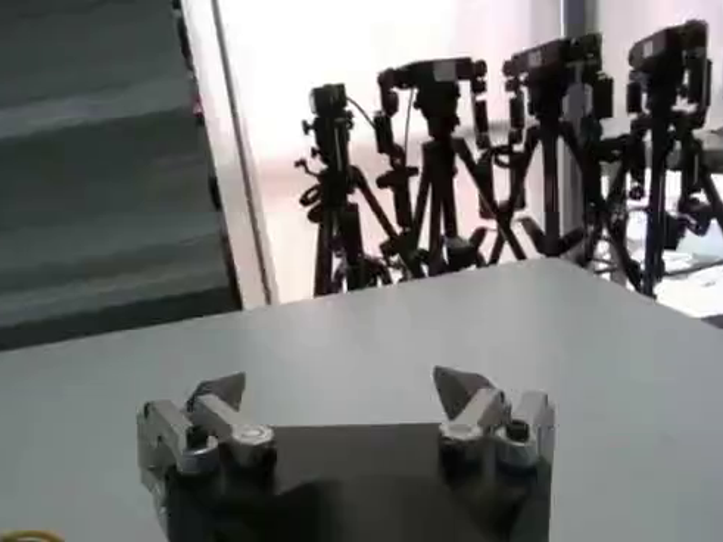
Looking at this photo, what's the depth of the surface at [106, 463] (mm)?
Approximately 292 millimeters
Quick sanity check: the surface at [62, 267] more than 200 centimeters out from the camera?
No
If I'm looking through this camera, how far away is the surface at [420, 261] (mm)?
Approximately 1181 millimeters
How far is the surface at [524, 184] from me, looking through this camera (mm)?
Approximately 1365 millimeters
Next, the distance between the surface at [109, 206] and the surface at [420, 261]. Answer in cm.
Approximately 83.5 centimeters
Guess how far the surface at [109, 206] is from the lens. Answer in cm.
Approximately 127.0 centimeters
